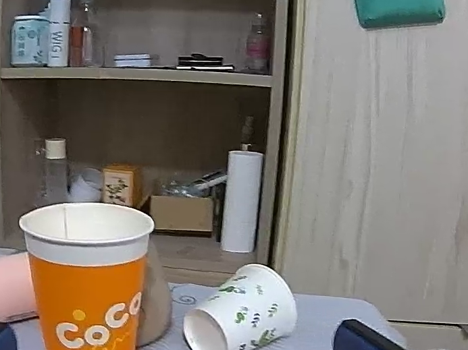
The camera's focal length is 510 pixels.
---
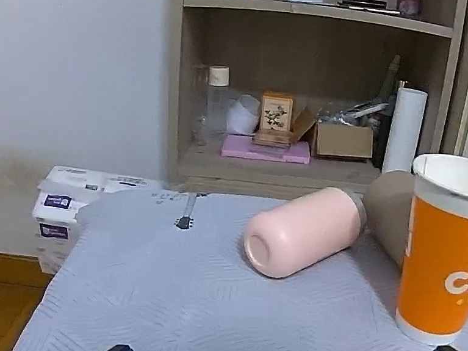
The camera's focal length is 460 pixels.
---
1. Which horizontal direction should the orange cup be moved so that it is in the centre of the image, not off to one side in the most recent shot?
left
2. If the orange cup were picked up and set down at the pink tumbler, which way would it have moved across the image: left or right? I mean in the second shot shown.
left
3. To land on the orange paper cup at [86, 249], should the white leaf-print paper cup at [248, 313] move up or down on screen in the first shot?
up
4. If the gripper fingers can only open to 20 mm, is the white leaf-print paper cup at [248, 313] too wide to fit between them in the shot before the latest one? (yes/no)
yes
